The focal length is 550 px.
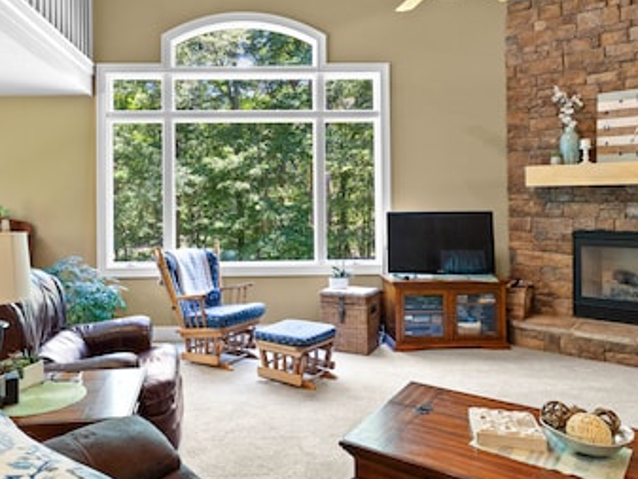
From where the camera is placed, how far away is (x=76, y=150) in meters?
4.95

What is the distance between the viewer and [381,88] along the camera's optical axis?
211 inches

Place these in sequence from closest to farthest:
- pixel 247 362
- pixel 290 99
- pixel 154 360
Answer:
pixel 154 360 → pixel 247 362 → pixel 290 99

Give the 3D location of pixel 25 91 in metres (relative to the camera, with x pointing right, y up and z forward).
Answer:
(-2.64, 1.33, 4.59)

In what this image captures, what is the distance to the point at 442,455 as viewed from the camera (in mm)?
2036

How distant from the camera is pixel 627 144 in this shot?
485 cm

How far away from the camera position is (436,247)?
203 inches

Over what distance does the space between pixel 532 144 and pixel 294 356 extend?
3071 mm

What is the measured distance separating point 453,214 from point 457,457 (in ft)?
11.1

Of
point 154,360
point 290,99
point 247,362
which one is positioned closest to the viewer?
point 154,360

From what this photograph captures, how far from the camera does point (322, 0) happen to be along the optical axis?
207 inches

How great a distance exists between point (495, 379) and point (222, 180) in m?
2.94

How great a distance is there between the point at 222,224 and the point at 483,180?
2.56m

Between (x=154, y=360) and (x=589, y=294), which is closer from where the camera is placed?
(x=154, y=360)

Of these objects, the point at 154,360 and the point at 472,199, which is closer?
the point at 154,360

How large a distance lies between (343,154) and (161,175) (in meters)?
1.80

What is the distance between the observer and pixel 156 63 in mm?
5056

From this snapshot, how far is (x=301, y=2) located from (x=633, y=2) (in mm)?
2818

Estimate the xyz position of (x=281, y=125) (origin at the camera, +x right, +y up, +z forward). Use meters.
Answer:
(-0.39, 1.14, 5.38)

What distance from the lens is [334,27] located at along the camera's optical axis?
5.28 meters

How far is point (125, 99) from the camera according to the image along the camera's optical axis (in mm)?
5092

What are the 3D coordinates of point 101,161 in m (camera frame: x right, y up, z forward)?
(-2.08, 0.74, 5.00)

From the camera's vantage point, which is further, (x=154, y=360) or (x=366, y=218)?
(x=366, y=218)
